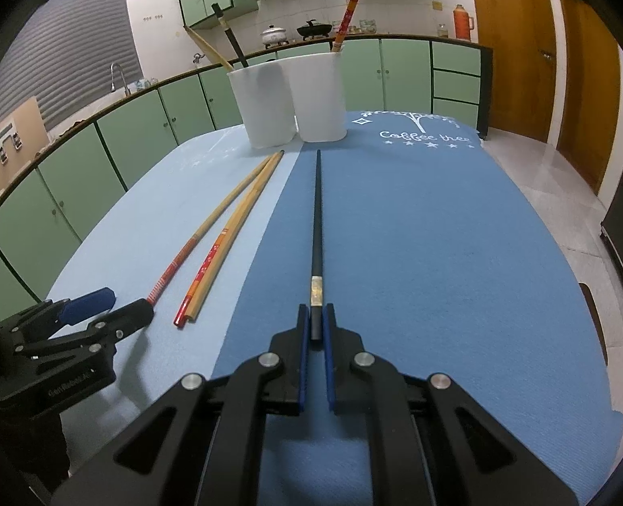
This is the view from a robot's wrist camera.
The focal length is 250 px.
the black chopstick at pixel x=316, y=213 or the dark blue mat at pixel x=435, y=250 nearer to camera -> the dark blue mat
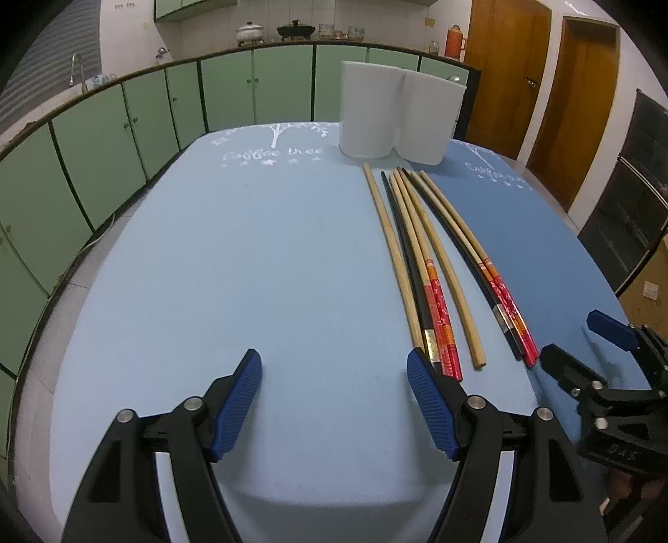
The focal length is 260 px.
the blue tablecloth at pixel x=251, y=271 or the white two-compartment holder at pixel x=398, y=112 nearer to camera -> the blue tablecloth
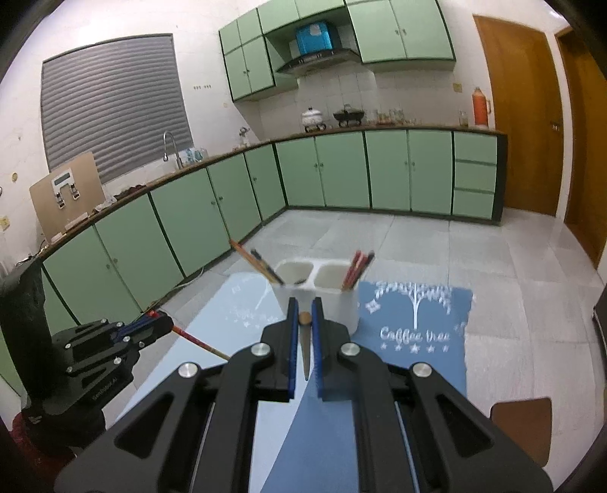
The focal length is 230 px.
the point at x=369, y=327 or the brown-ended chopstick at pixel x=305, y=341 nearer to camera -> the brown-ended chopstick at pixel x=305, y=341
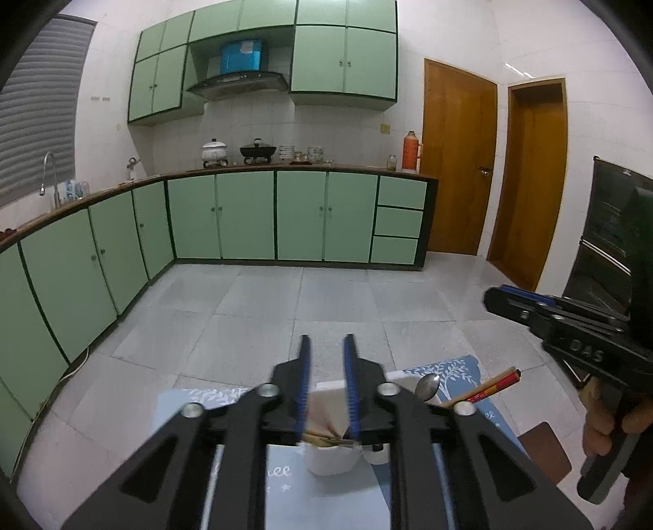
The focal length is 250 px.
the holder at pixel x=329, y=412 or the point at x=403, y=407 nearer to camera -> the point at x=403, y=407
